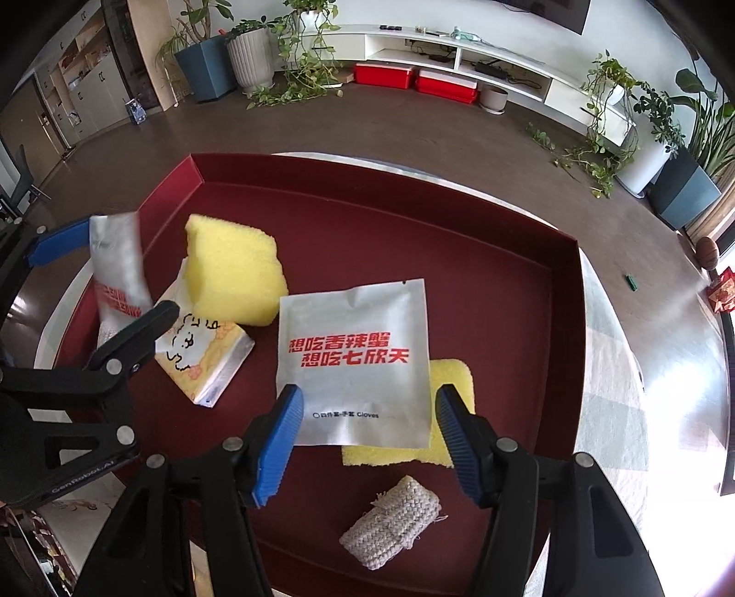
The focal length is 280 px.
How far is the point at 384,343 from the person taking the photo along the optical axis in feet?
0.420

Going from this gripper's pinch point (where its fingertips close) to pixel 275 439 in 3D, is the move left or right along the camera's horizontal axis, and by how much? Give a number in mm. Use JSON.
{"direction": "left", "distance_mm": 31}

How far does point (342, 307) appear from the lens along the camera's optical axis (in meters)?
0.141

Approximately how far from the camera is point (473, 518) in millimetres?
125

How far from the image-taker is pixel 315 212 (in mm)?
211

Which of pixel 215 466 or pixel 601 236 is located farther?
pixel 601 236

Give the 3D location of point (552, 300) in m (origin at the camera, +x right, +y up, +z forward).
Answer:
(0.138, 0.014, 0.178)

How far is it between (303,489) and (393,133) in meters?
1.275

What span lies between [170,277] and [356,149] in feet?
3.351

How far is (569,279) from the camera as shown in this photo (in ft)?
0.523

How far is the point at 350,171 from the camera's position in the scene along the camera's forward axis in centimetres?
18.5

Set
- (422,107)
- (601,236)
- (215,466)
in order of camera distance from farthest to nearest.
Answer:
(422,107) → (601,236) → (215,466)

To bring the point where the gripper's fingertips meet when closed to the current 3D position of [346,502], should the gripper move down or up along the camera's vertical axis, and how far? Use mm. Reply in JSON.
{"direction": "down", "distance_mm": 65}

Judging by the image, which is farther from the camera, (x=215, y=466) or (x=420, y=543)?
(x=420, y=543)

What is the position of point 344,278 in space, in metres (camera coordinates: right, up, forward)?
(-0.016, 0.027, 0.186)

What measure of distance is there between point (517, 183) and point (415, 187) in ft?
3.356

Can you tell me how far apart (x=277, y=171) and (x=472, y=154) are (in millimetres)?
1083

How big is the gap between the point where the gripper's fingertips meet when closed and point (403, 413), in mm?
18

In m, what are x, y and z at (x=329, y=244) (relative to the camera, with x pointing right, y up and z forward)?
(-0.028, 0.054, 0.198)

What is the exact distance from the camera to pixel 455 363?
0.449ft

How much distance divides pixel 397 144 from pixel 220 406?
1158mm

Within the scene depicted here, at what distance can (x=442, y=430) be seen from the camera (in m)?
0.103

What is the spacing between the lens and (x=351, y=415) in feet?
0.394

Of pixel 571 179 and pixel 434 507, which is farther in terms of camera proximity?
pixel 571 179

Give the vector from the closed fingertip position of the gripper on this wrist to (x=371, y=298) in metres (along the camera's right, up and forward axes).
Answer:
(0.001, 0.046, 0.011)

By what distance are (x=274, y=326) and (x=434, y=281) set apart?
0.360ft

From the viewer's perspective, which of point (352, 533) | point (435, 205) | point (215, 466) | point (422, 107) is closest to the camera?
point (215, 466)
